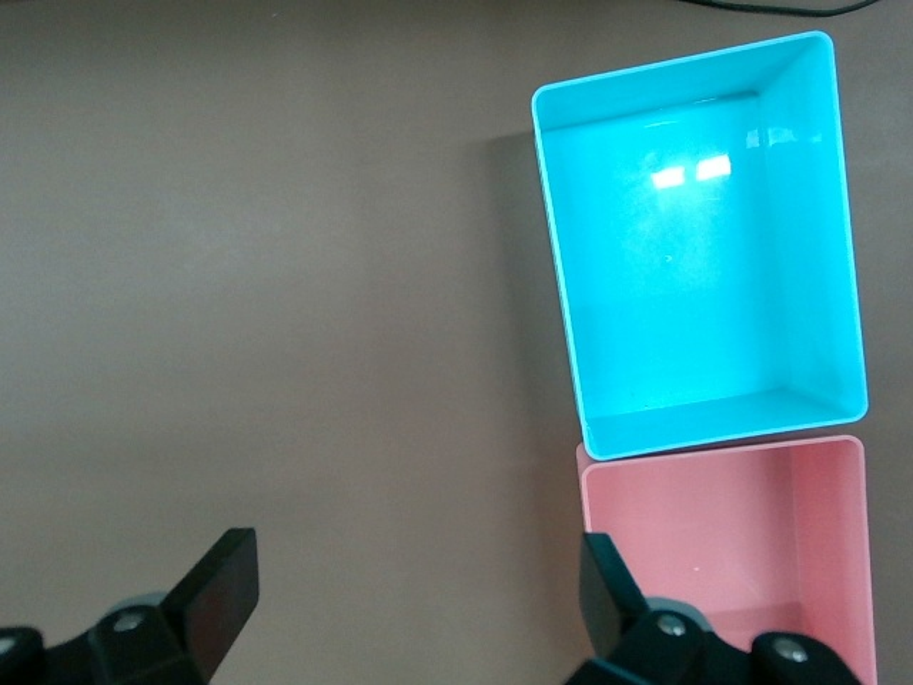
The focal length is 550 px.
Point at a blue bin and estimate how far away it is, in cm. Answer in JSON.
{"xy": [692, 170], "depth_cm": 55.0}
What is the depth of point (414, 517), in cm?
60.4
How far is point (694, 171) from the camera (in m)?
0.550
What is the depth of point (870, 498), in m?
0.571
